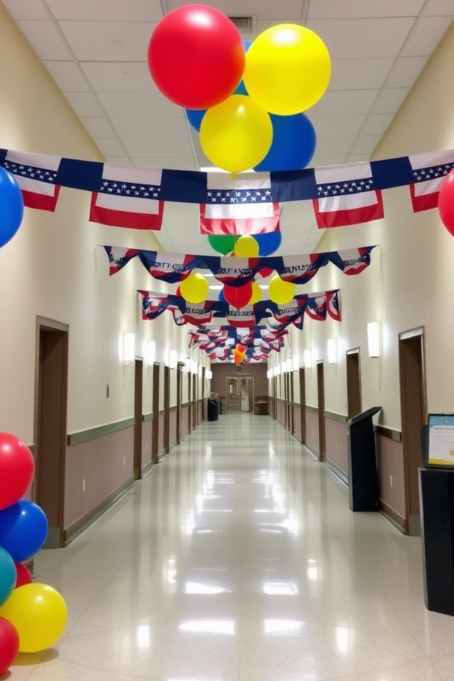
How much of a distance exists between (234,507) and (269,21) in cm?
614

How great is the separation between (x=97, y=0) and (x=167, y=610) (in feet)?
13.8

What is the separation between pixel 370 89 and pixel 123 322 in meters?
5.09

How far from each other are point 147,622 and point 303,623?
1009 mm

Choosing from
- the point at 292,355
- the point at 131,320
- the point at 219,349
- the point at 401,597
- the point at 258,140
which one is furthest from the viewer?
the point at 219,349

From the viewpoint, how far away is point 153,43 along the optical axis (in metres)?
3.03

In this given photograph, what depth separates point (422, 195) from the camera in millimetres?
4557

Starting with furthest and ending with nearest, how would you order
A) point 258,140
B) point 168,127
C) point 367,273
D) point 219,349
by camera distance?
point 219,349, point 367,273, point 168,127, point 258,140

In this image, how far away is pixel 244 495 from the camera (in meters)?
10.2

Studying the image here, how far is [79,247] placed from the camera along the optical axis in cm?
730

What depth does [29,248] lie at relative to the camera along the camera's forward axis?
5588 mm

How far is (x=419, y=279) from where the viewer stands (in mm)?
6353

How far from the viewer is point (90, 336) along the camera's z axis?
7.84 m

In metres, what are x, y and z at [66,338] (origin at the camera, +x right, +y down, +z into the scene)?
(-1.55, -0.03, 6.74)

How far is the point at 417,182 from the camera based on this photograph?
4440 mm

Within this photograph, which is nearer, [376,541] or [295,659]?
[295,659]

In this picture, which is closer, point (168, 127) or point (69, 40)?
point (69, 40)

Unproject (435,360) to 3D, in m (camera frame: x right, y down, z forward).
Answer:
(1.78, 0.17, 5.97)

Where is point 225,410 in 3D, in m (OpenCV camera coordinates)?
(-0.11, 4.24, 43.12)

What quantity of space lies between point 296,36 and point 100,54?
280 centimetres

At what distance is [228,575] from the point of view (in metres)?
5.83

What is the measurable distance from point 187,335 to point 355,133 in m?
15.0

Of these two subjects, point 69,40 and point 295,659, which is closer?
point 295,659
